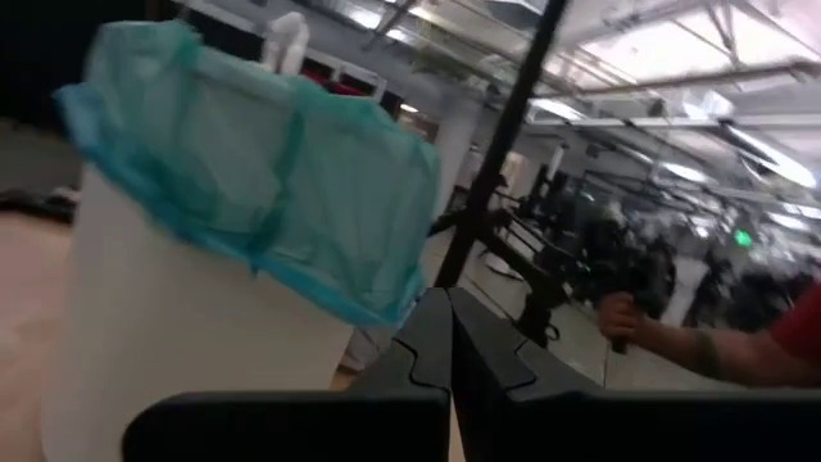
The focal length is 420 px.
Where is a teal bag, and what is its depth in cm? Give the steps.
Location: (272, 167)
Opposite edges: (210, 249), (296, 77)
Size in pixels = √((296 - 210)² + (249 - 77)²) = 192 px
Physical size ≈ 10.3 cm
Distance from the camera = focal length × physical size / size in pixels = 420 × 10.3 / 192 = 22.5 cm
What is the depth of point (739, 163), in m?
4.706
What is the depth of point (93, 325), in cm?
25.0
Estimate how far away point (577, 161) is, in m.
5.366
